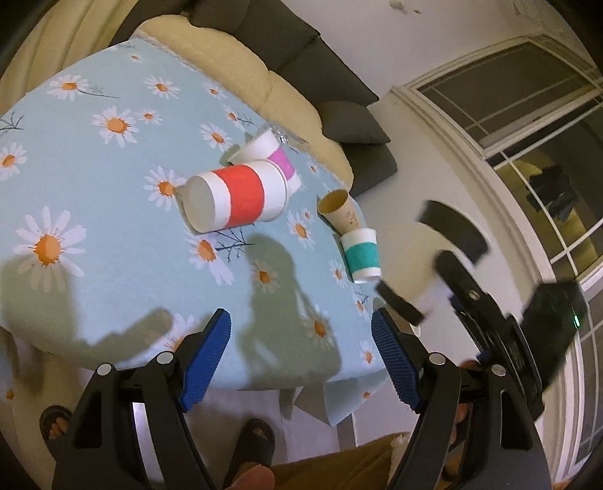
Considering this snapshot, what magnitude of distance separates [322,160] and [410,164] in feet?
1.52

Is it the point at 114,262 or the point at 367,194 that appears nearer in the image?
the point at 114,262

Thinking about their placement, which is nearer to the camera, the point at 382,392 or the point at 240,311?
the point at 240,311

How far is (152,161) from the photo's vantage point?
0.628 feet

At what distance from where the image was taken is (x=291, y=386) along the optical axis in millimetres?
231

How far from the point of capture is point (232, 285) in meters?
0.22

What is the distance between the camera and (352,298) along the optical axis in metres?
0.41

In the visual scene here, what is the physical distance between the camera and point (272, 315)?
0.791 feet

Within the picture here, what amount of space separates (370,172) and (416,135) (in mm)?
368

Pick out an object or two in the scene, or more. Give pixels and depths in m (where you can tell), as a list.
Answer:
- table [94,241]
- red-banded cup [237,200]: 0.196 m
- brown cup [339,211]: 0.428 m
- teal-banded cup [362,256]: 0.421 m
- pink-banded cup [271,155]

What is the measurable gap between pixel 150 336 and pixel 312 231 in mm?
315

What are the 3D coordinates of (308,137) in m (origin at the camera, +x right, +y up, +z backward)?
(0.022, 0.454, -0.840)

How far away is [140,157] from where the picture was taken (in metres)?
0.18

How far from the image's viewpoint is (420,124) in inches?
39.92

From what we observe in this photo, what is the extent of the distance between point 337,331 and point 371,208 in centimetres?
86.9

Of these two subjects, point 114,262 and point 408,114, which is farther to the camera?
point 408,114

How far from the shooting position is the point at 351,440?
0.72m

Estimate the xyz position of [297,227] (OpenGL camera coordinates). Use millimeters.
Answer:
(-8, 39, -368)
